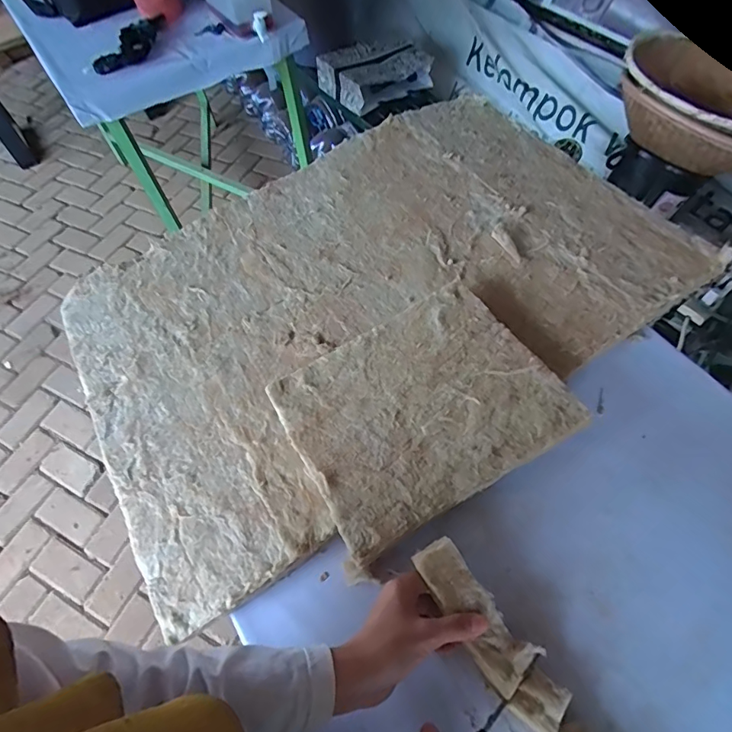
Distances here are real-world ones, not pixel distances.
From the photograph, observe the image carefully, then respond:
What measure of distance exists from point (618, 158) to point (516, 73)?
639 mm

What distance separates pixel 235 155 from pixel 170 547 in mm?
2418

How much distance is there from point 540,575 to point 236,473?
338 millimetres

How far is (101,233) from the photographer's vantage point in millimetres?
2026

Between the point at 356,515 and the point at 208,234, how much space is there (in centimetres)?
49.5

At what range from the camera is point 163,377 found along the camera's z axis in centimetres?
58.4

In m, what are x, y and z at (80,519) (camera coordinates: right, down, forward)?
(-0.798, 0.430, 1.284)

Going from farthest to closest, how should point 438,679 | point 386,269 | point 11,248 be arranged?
point 11,248 → point 386,269 → point 438,679

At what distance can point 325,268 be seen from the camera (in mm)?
653

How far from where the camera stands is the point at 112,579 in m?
1.20

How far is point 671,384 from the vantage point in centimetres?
54.4

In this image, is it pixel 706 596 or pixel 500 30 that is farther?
pixel 500 30

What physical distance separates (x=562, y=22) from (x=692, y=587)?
185.9 centimetres

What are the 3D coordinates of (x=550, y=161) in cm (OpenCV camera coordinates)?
(30.1, -33.5, 74.5)

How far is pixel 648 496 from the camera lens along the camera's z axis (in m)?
0.48

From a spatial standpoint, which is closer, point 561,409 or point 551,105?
point 561,409

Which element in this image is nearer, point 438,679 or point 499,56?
point 438,679

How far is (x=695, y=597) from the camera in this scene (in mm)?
434

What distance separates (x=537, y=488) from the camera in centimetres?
49.1

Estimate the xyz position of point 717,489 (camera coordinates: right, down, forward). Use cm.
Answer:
(37.6, 13.3, 48.1)

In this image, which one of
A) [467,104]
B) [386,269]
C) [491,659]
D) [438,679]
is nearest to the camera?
[491,659]

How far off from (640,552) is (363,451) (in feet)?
0.99

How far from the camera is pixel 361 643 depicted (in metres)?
0.36
